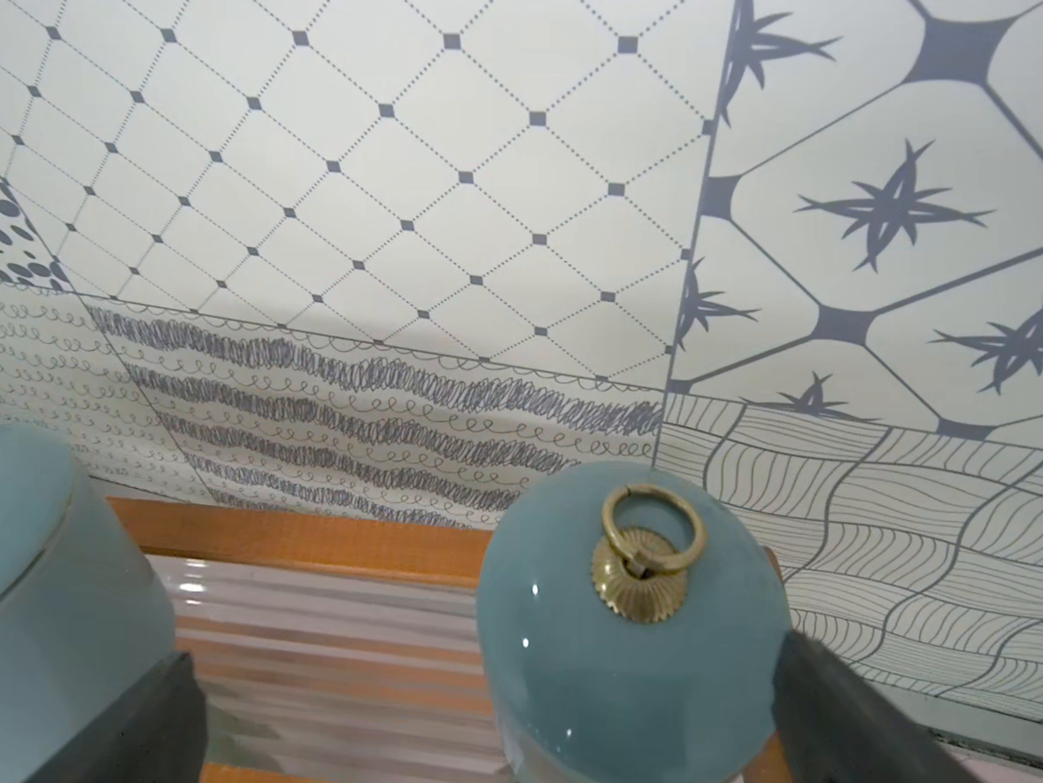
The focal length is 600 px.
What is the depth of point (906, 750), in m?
0.068
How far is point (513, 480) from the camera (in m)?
0.421
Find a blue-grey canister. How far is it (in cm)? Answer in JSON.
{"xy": [628, 649], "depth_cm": 12.8}
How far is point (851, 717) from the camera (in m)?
0.075
